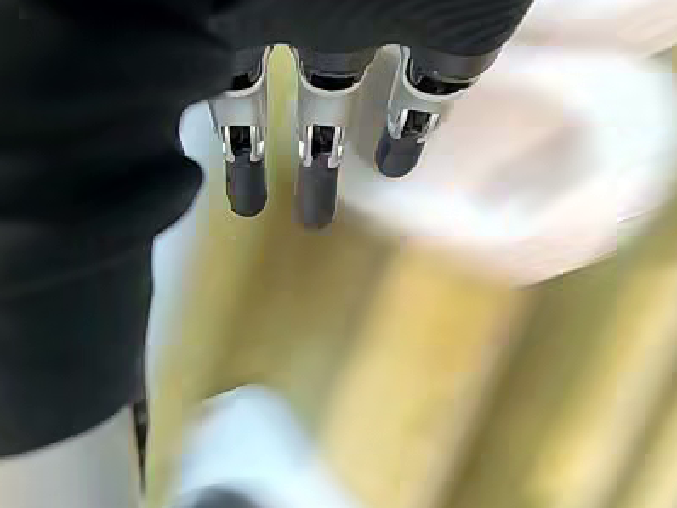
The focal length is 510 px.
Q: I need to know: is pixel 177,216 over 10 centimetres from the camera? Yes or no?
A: no
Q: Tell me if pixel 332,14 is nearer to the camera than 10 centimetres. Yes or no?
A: yes
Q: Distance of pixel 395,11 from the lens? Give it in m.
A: about 0.070 metres
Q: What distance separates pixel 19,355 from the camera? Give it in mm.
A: about 49 millimetres
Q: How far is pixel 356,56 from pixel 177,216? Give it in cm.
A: about 5.6 centimetres
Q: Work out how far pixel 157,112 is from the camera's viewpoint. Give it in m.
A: about 0.051 metres
